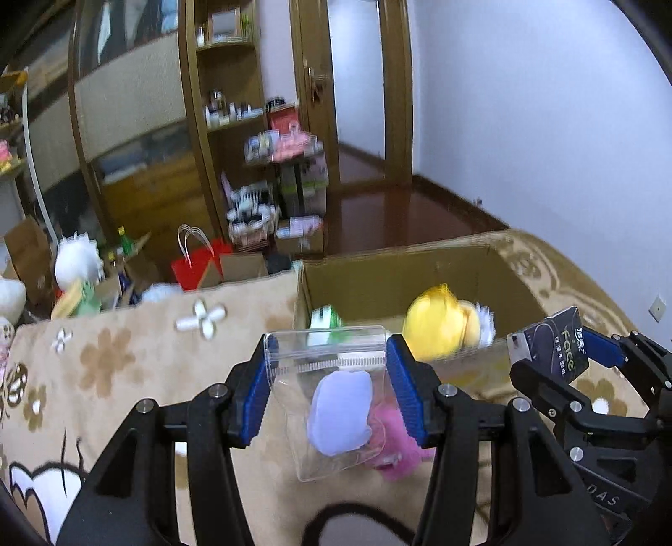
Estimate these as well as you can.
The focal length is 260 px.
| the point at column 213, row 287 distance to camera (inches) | 31.6 |
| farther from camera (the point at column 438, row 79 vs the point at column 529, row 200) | point at column 438, row 79 |
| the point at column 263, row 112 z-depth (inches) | 46.1 |
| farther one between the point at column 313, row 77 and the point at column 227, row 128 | point at column 313, row 77 |
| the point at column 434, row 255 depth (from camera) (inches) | 11.6 |
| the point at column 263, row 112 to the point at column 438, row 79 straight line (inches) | 49.8 |
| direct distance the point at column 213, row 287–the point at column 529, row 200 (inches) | 61.1 |
